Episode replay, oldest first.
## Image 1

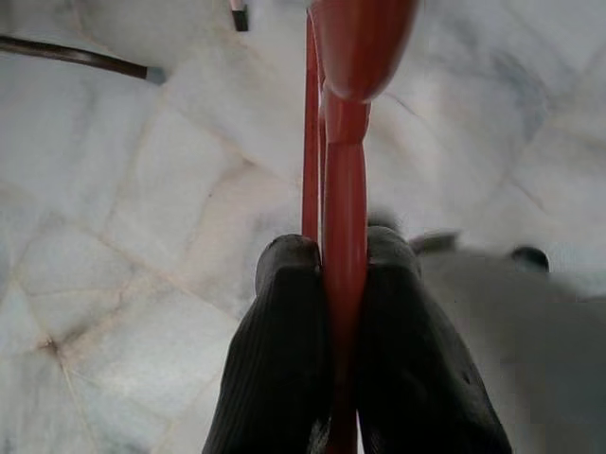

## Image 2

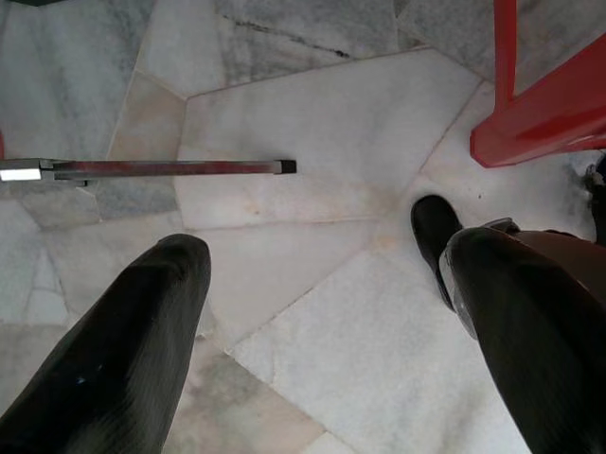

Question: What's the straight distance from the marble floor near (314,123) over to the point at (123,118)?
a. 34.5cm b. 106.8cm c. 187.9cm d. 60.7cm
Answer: a. 34.5cm

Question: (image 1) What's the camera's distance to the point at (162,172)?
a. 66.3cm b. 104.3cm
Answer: a. 66.3cm

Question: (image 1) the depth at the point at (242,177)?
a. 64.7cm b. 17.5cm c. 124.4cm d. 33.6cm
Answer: a. 64.7cm

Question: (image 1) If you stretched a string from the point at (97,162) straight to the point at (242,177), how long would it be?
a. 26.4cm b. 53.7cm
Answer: a. 26.4cm

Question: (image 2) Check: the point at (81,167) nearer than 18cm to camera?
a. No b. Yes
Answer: a. No

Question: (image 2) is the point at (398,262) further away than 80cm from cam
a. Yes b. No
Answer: b. No

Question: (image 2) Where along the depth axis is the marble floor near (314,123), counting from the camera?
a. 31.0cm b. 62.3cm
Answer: b. 62.3cm

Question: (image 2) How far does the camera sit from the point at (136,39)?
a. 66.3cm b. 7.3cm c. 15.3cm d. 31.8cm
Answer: a. 66.3cm

